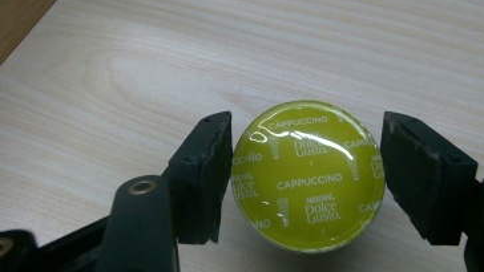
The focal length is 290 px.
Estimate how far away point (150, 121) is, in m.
0.146
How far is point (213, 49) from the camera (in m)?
0.165
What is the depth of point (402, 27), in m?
0.172
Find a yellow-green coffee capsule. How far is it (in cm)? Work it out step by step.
Position in the image: (307, 185)
Opposite edges: (232, 177), (383, 177)
Apparent span = 383 - 232 = 151 px
Real span ≈ 4.6 cm
Depth = focal length * real span / apparent span = 290 * 4.6 / 151 = 8.8 cm
